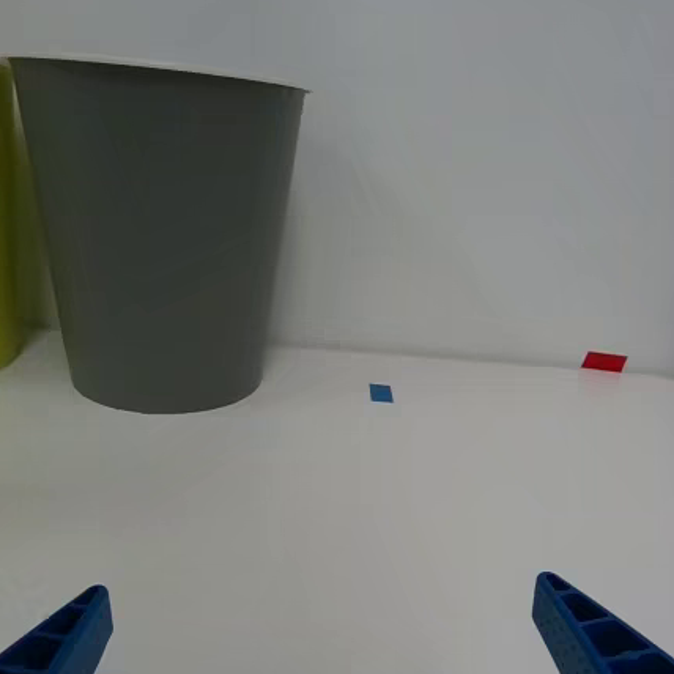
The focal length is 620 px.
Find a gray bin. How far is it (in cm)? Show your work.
Pixel: (161, 222)
Edges: (111, 405), (159, 69)
Apparent size = sqrt((159 - 111)^2 + (405 - 69)^2) = 339 px
True size ≈ 23.5 cm
Distance = focal length * true size / apparent size = 620 * 23.5 / 339 = 43.0 cm
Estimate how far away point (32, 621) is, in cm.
27.0
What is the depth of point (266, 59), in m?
0.520
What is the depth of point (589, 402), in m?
0.546
